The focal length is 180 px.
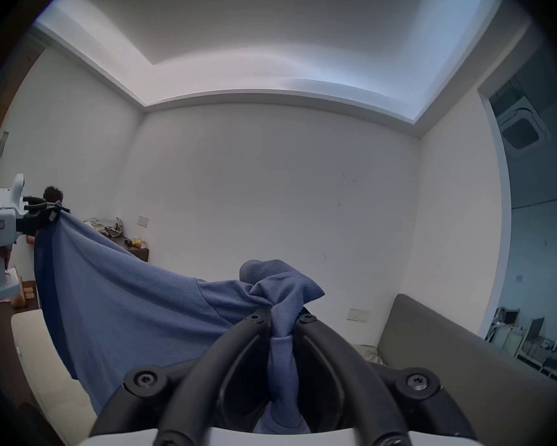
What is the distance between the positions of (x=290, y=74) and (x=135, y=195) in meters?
2.048

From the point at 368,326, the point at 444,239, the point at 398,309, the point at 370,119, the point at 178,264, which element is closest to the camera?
the point at 444,239

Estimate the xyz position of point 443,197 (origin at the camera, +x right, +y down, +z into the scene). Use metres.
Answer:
(1.085, -0.186, 0.873)

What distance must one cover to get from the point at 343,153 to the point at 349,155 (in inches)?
1.99

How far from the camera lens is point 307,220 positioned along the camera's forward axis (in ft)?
4.383

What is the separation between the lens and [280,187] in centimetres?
139.1

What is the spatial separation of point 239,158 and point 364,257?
127.5 centimetres

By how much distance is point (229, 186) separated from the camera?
1460mm

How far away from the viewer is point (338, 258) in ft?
4.181

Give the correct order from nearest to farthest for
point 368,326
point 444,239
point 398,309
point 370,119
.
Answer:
point 444,239
point 398,309
point 368,326
point 370,119

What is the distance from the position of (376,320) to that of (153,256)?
2.106 meters

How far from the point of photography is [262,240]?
1.374 m

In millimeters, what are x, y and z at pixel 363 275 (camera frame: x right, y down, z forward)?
(632, 385, 1231)

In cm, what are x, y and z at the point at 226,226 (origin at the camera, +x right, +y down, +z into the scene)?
(-41.7, 2.5, 143.1)

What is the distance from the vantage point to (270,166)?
55.89 inches

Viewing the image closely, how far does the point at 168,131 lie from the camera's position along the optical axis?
65.40 inches

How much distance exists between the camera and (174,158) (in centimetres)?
159.8

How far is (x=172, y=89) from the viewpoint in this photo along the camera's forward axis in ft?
5.260

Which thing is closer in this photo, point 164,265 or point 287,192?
point 287,192

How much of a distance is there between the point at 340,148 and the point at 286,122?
0.509m

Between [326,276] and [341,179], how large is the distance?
2.435 feet

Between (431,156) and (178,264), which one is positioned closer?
(431,156)

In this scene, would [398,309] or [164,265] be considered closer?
[398,309]
